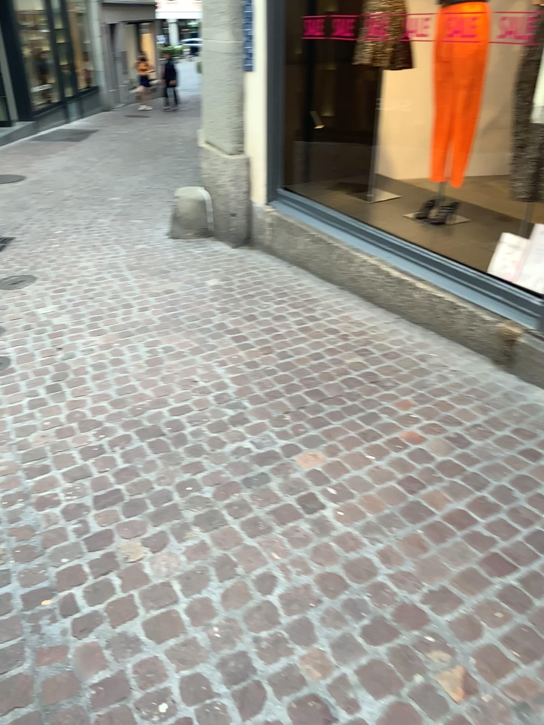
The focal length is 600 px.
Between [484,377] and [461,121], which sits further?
[461,121]

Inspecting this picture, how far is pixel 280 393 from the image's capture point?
2846mm

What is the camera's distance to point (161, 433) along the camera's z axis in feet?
8.49

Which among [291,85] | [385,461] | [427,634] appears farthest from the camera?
[291,85]

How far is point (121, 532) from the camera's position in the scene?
80.6 inches

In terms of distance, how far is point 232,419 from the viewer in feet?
8.75

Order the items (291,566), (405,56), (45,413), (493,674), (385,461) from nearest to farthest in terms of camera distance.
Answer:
(493,674) → (291,566) → (385,461) → (45,413) → (405,56)

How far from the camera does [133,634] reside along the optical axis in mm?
1679

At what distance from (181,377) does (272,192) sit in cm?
216

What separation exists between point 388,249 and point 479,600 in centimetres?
237

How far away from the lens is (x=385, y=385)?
2.87m

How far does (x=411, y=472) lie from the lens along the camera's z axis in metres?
2.27

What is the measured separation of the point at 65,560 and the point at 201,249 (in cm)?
332

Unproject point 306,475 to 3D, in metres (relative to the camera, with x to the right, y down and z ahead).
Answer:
(0.13, 0.46, 2.29)

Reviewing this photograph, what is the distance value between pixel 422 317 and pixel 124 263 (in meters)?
2.41

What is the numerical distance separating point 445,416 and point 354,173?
2.85 m

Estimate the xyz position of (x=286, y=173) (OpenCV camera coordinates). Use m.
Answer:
(0.12, -1.42, 4.69)

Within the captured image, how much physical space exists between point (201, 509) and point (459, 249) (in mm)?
2199

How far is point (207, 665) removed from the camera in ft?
5.18

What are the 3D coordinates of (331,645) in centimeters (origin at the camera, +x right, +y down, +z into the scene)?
(16, 78, 162)

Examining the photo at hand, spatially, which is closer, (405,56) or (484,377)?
(484,377)

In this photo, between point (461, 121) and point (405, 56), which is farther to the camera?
point (405, 56)

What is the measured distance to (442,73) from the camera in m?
3.51
